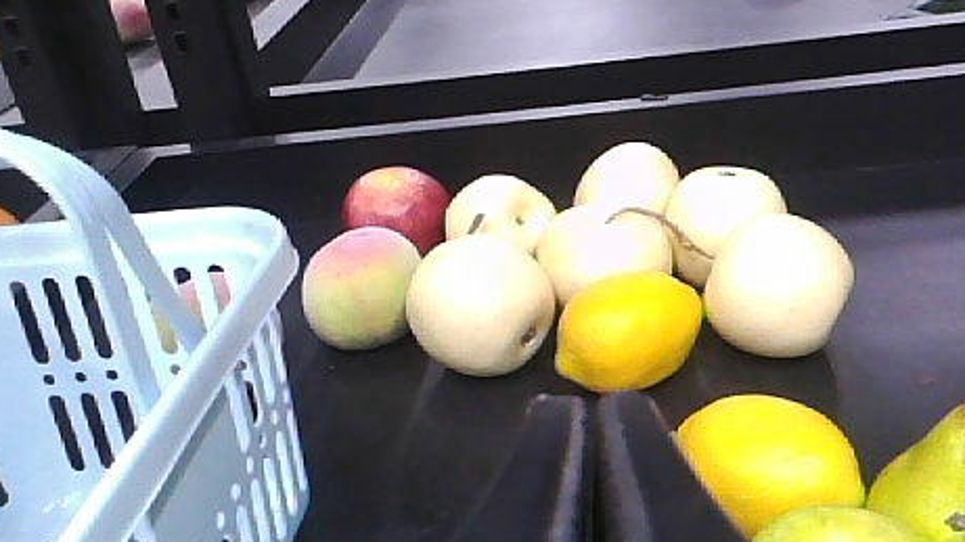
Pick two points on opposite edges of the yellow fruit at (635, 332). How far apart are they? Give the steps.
True span ≈ 7.9 cm
Edges: (557, 332), (698, 332)
Span in the image = 698 − 557 = 141 px
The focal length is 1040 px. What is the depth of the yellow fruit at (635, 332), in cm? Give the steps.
Depth = focal length × true span / span in the image = 1040 × 7.9 / 141 = 58.3 cm
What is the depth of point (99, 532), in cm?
30.2
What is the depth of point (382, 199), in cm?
71.3
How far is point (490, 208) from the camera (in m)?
0.677
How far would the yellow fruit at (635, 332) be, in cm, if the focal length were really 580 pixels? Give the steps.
Depth = focal length × true span / span in the image = 580 × 7.9 / 141 = 32.5 cm
